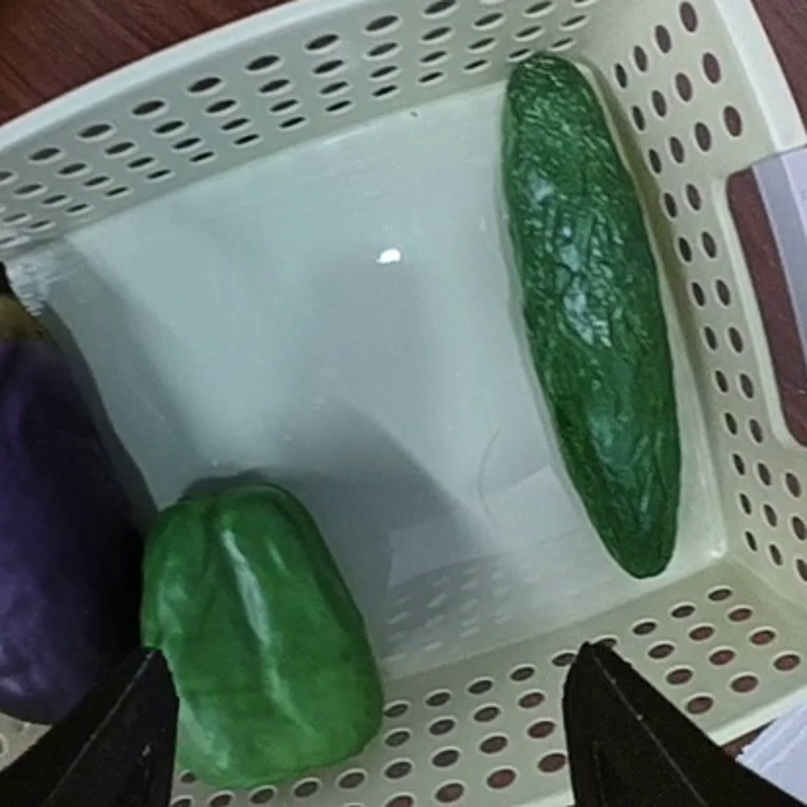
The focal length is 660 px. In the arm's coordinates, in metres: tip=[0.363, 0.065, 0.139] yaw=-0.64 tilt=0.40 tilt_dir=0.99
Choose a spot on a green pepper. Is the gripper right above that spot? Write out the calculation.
Green pepper: pixel (258, 632)
Where the gripper would land: (373, 495)
Error right in the picture ≈ -0.030 m
Error up in the picture ≈ -0.022 m
Picture right, in the arm's axes = (cos(yaw), sin(yaw)) = (cos(-0.64), sin(-0.64)) = (0.802, -0.597)
Picture up, in the arm's axes = (-sin(yaw), cos(yaw)) = (0.597, 0.802)
Move = error right × picture right + error up × picture up = -0.030 × (0.802, -0.597) + (-0.022) × (0.597, 0.802) = (-0.037, 0.000) m
New position = tip + move = (0.363, 0.065) + (-0.037, 0.000) = (0.326, 0.065) m
Length of the move = √((-0.037)² + 0.000²) = 0.037 m
Lined up (within 0.02 m)? 0.037 ≥ 0.02, so no
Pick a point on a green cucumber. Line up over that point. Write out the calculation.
Green cucumber: pixel (593, 310)
Where the gripper would land: (373, 495)
Error right in the picture ≈ 0.061 m
Error up in the picture ≈ 0.059 m
Picture right, in the arm's axes = (cos(yaw), sin(yaw)) = (cos(-0.64), sin(-0.64)) = (0.802, -0.597)
Picture up, in the arm's axes = (-sin(yaw), cos(yaw)) = (0.597, 0.802)
Move = error right × picture right + error up × picture up = 0.061 × (0.802, -0.597) + 0.059 × (0.597, 0.802) = (0.084, 0.011) m
New position = tip + move = (0.363, 0.065) + (0.084, 0.011) = (0.447, 0.076) m
Length of the move = √(0.084² + 0.011²) = 0.085 m
Lined up before moving (within 0.02 m)? 0.085 ≥ 0.02, so no
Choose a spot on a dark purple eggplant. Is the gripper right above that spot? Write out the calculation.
Dark purple eggplant: pixel (24, 496)
Where the gripper would land: (373, 495)
Error right in the picture ≈ -0.096 m
Error up in the picture ≈ 0.011 m
Picture right, in the arm's axes = (cos(yaw), sin(yaw)) = (cos(-0.64), sin(-0.64)) = (0.802, -0.597)
Picture up, in the arm's axes = (-sin(yaw), cos(yaw)) = (0.597, 0.802)
Move = error right × picture right + error up × picture up = -0.096 × (0.802, -0.597) + 0.011 × (0.597, 0.802) = (-0.070, 0.066) m
New position = tip + move = (0.363, 0.065) + (-0.070, 0.066) = (0.293, 0.131) m
Length of the move = √((-0.070)² + 0.066²) = 0.096 m
Lined up (within 0.02 m)? 0.096 ≥ 0.02, so no
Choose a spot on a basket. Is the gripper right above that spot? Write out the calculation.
Basket: pixel (307, 38)
Where the gripper would land: (373, 495)
Error right in the picture ≈ -0.012 m
Error up in the picture ≈ 0.120 m
Picture right, in the arm's axes = (cos(yaw), sin(yaw)) = (cos(-0.64), sin(-0.64)) = (0.802, -0.597)
Picture up, in the arm's axes = (-sin(yaw), cos(yaw)) = (0.597, 0.802)
Move = error right × picture right + error up × picture up = -0.012 × (0.802, -0.597) + 0.120 × (0.597, 0.802) = (0.062, 0.103) m
New position = tip + move = (0.363, 0.065) + (0.062, 0.103) = (0.425, 0.168) m
Length of the move = √(0.062² + 0.103²) = 0.120 m
Lined up (within 0.02 m)? 0.120 ≥ 0.02, so no
